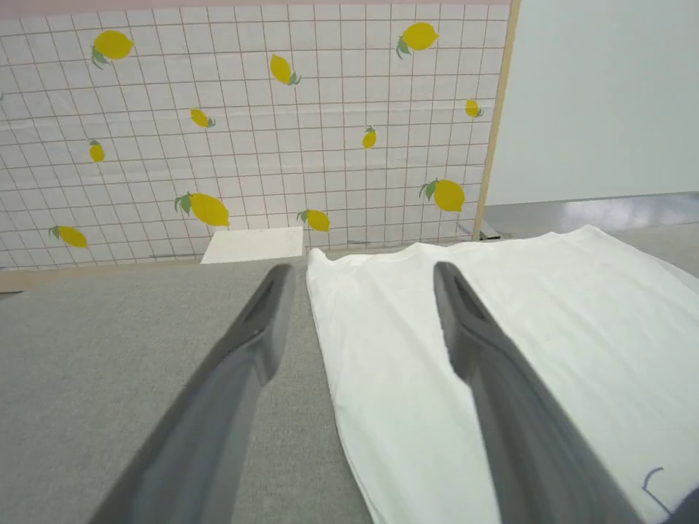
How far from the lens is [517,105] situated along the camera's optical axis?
95.7cm

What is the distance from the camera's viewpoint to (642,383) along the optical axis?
0.234m

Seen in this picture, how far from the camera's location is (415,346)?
10.63 inches

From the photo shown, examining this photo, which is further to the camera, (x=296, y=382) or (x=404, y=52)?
(x=404, y=52)

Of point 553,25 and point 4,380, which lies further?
point 553,25

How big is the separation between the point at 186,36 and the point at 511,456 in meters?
0.821

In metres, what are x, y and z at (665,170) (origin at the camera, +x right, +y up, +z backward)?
(1.035, 0.299, -1.127)

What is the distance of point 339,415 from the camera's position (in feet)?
0.742

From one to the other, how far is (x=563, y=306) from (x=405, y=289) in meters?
0.134

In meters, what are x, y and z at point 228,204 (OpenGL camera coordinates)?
(-0.292, 0.139, -0.852)

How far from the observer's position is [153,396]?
9.68 inches

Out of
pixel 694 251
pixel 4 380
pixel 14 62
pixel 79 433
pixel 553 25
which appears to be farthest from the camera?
pixel 553 25

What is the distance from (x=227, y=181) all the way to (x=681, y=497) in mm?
845

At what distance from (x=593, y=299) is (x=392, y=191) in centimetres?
61.3

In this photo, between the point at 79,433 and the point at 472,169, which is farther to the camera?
the point at 472,169

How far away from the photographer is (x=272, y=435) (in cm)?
21.9

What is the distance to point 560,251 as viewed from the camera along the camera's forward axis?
0.388 metres

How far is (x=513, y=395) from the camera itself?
0.071 meters

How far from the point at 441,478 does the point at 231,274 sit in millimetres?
272

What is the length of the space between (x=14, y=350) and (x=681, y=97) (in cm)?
155.3

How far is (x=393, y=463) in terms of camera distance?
0.654ft

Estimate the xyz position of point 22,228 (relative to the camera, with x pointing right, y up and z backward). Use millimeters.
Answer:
(-790, 79, -828)

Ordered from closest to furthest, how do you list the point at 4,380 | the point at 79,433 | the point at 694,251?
the point at 79,433, the point at 4,380, the point at 694,251
